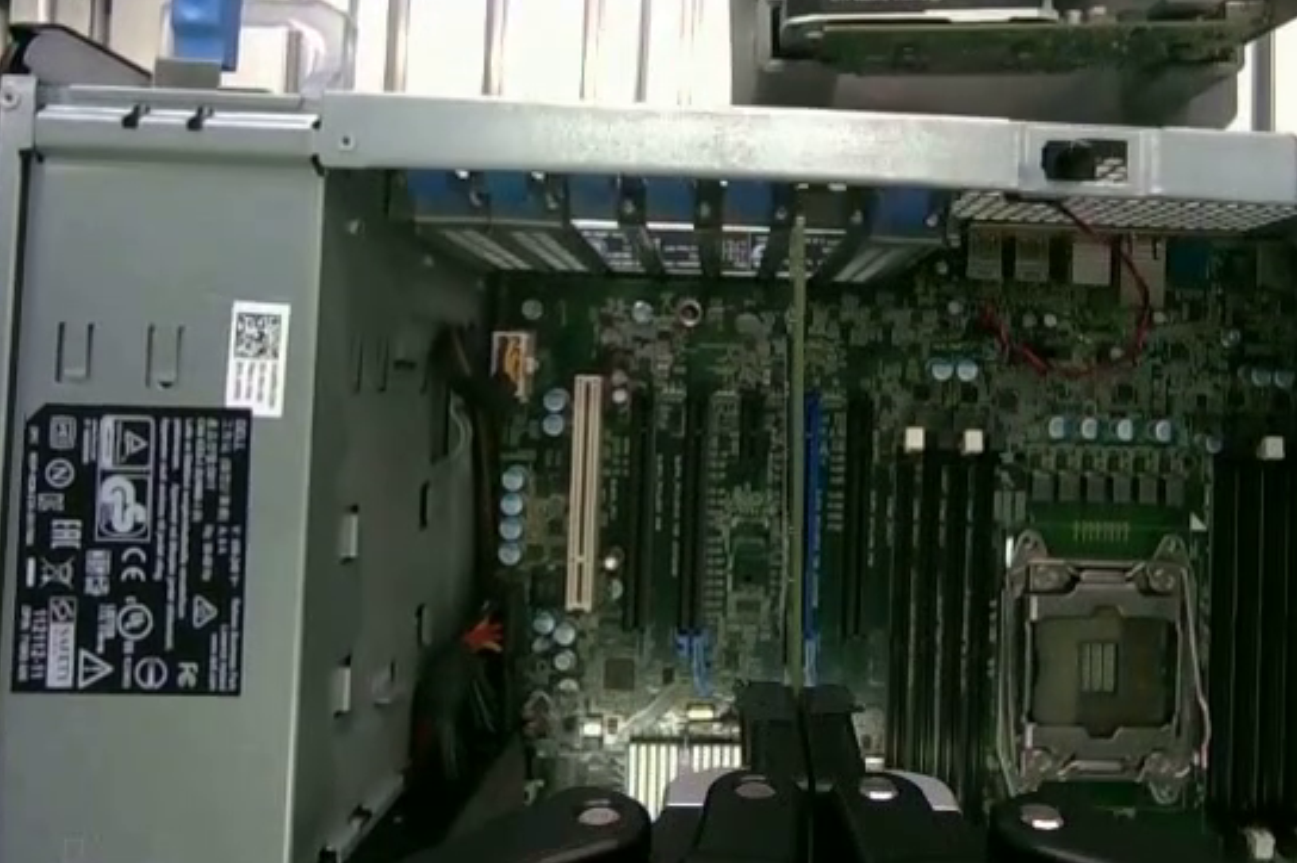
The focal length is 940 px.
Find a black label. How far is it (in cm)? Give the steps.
Location: (127, 549)
Opposite edges: (126, 691), (137, 408)
Apparent span = √((137 - 126)² + (691 - 408)²) = 283 px
Real span ≈ 6.3 cm
Depth = focal length × real span / apparent span = 940 × 6.3 / 283 = 20.9 cm
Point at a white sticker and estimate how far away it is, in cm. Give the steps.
Location: (258, 358)
Opposite edges: (252, 414), (262, 302)
Apparent span = √((262 - 252)² + (414 - 302)²) = 112 px
Real span ≈ 2.5 cm
Depth = focal length × real span / apparent span = 940 × 2.5 / 112 = 21.0 cm
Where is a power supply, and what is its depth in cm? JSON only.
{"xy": [349, 568], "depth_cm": 23.7}
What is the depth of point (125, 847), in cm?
20.6
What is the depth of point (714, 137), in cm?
21.0
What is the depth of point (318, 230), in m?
0.21
